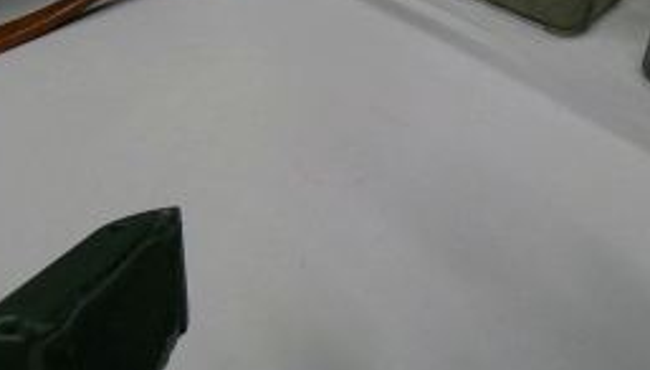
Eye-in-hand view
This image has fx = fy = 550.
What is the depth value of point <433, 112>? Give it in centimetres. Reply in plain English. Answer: The camera sees point <433, 112> at a depth of 20.3 cm.
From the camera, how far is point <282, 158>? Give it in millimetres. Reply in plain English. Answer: Relative to the camera, point <282, 158> sits at a depth of 204 mm.
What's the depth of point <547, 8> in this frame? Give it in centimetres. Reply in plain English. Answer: Point <547, 8> sits 21.4 cm from the camera.
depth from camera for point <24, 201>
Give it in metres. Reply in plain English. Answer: From where the picture was taken, point <24, 201> is about 0.218 m away.
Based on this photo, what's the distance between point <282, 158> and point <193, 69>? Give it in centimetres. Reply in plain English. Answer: Point <193, 69> lies at a distance from point <282, 158> of about 7.6 cm.
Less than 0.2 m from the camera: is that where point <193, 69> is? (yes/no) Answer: no
